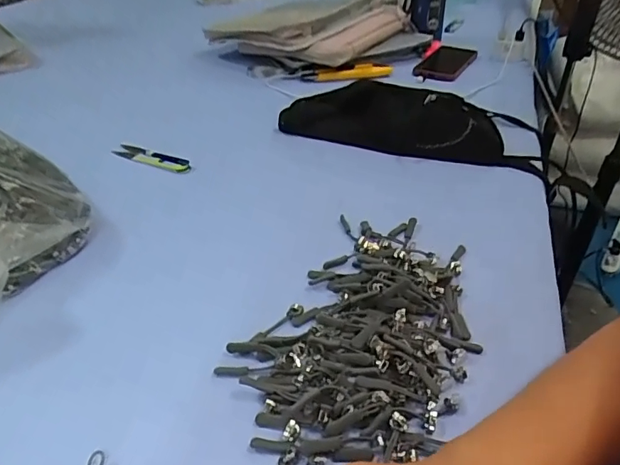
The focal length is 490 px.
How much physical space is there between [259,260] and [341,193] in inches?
6.55

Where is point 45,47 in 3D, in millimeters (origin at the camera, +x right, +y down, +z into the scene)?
(-456, -320, 863)

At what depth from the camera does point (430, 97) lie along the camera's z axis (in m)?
0.60

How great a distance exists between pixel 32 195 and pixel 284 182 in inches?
11.36

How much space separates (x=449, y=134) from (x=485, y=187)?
0.267 ft

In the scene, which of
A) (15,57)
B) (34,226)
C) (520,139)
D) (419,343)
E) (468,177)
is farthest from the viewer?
(15,57)

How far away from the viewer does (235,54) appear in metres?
0.88

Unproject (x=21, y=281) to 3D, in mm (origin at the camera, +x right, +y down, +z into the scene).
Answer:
(-247, 42, 430)

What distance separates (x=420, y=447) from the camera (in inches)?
12.21

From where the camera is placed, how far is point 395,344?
354 mm

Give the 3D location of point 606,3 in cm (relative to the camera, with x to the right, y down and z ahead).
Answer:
(82.6, -63.9, 132.2)

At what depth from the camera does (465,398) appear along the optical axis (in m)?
0.34

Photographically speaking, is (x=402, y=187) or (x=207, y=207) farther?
(x=207, y=207)

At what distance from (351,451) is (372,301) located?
0.413 feet

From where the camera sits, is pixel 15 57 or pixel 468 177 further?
pixel 15 57

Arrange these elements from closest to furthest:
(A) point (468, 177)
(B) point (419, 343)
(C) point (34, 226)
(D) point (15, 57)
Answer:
(B) point (419, 343), (C) point (34, 226), (A) point (468, 177), (D) point (15, 57)

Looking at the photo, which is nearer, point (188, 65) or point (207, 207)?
point (207, 207)

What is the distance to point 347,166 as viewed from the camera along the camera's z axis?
0.63m

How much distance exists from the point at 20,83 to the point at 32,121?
68 mm

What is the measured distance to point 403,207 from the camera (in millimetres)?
607

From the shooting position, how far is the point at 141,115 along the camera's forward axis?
2.707 ft

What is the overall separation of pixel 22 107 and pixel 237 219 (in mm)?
439

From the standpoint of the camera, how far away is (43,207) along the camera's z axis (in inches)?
17.53
